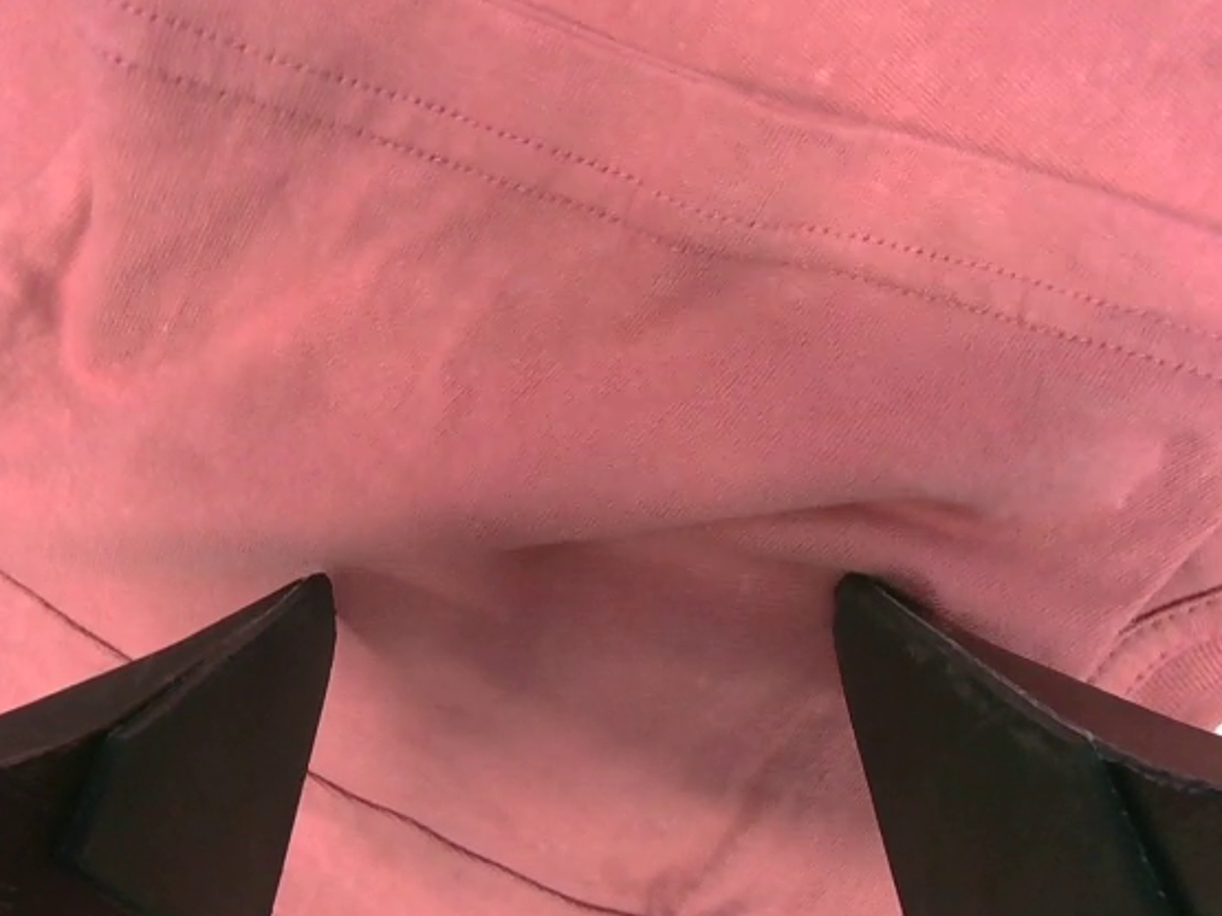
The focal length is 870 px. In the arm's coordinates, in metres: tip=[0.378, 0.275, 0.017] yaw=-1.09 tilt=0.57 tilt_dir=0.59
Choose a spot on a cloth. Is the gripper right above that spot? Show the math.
Cloth: at (584, 304)
Where the gripper would land: (584, 585)
Gap right in the image: about 0.001 m
Gap up in the image: about 0.049 m
Image right, in the arm's axes = (cos(yaw), sin(yaw)) = (cos(-1.09), sin(-1.09)) = (0.462, -0.887)
Image up, in the arm's axes = (-sin(yaw), cos(yaw)) = (0.887, 0.462)
Move = gap right * image right + gap up * image up = 0.001 * (0.462, -0.887) + 0.049 * (0.887, 0.462) = (0.044, 0.022) m
New position = tip + move = (0.378, 0.275) + (0.044, 0.022) = (0.422, 0.297) m
Length of the move = sqrt(0.044^2 + 0.022^2) = 0.049 m
Lined up (within 0.02 m)? 0.049 >= 0.02, so no
